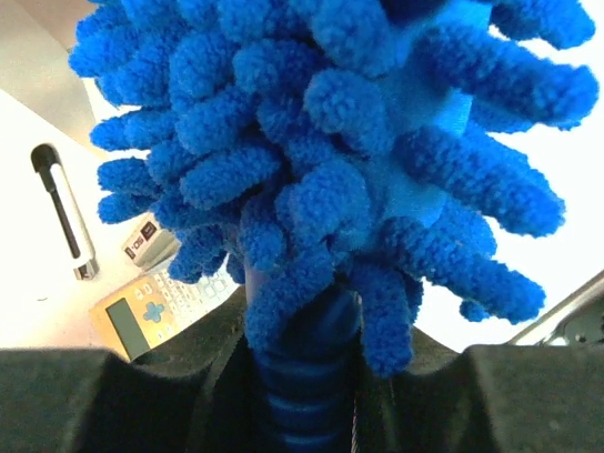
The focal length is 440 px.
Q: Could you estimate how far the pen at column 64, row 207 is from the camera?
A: About 18 in
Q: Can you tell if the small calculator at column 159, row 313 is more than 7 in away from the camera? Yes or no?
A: Yes
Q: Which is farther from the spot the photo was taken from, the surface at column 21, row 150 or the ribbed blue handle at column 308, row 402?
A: The surface at column 21, row 150
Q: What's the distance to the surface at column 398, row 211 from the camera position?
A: About 3 in
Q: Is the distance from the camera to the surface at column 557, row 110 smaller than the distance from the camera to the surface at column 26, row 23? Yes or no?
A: Yes
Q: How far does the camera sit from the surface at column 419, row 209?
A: About 3 in
